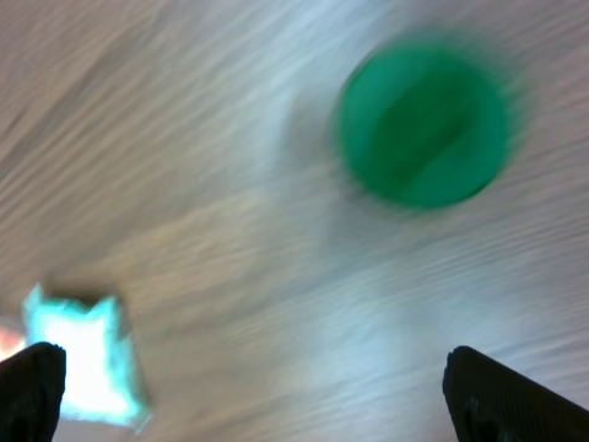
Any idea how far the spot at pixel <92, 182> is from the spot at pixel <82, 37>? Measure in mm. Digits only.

95

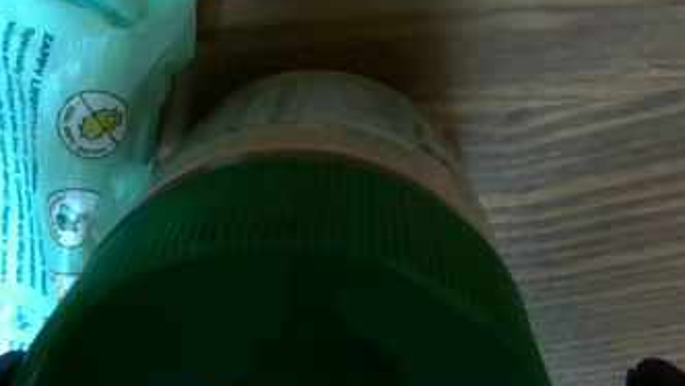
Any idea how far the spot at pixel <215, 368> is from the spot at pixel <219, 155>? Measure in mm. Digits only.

30

